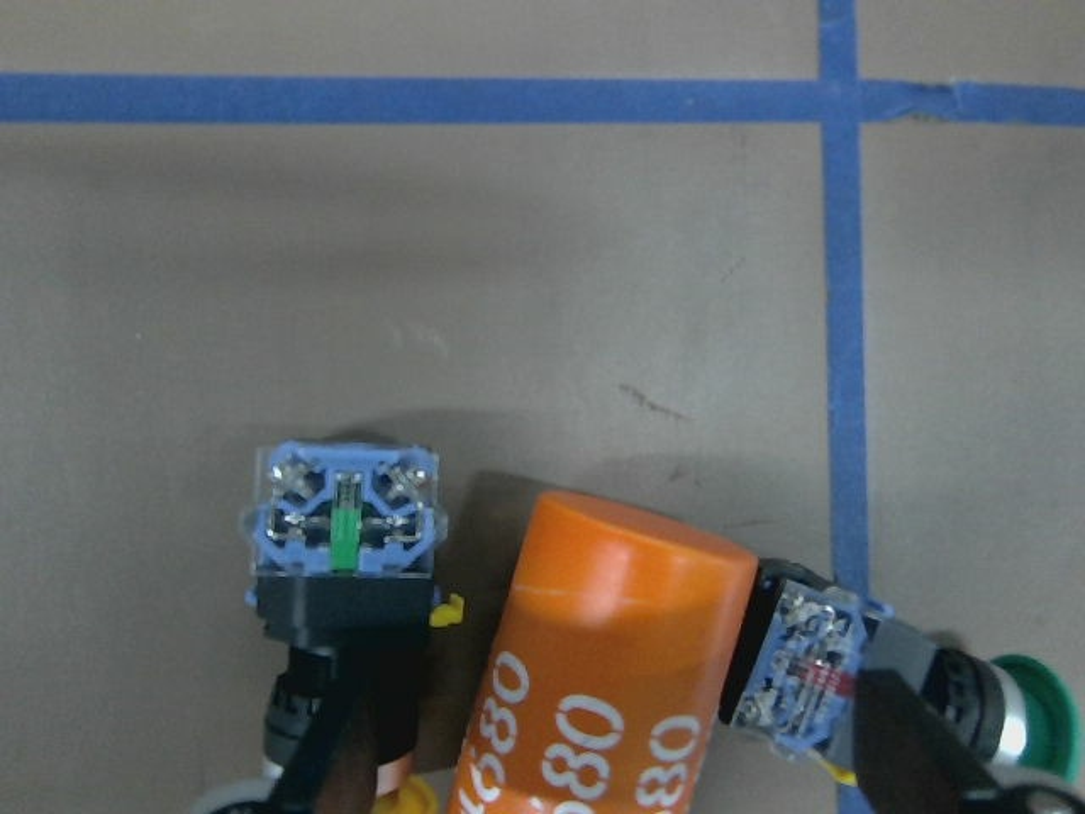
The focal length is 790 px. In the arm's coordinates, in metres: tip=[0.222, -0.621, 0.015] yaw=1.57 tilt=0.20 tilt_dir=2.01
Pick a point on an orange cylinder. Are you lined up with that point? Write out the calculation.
Orange cylinder: pixel (597, 704)
Where the gripper would land: (608, 692)
Offset right in the picture ≈ -0.007 m
Offset up in the picture ≈ 0.006 m
Picture right, in the arm's axes = (cos(yaw), sin(yaw)) = (cos(1.57), sin(1.57)) = (0.001, 1.000)
Picture up, in the arm's axes = (-sin(yaw), cos(yaw)) = (-1.000, 0.001)
Move = offset right * picture right + offset up * picture up = -0.007 * (0.001, 1.000) + 0.006 * (-1.000, 0.001) = (-0.006, -0.007) m
Goal = tip + move = (0.222, -0.621) + (-0.006, -0.007) = (0.216, -0.628) m
Distance to move = sqrt((-0.006)^2 + (-0.007)^2) = 0.009 m
Lined up (within 0.02 m)? 0.009 < 0.02, so yes
